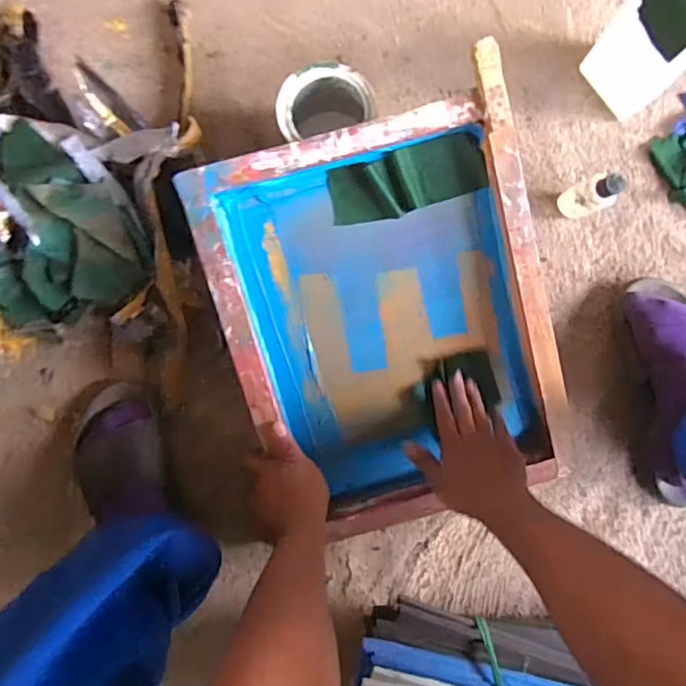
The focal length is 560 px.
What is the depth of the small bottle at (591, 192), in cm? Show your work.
Opposite edges: (559, 212), (626, 179)
Real size ~ 9.3 cm
Size in the image = sqrt((626 - 559)**2 + (212 - 179)**2) = 75 px
Distance from the camera = focal length * real size / size in the image = 560 * 9.3 / 75 = 69.4 cm
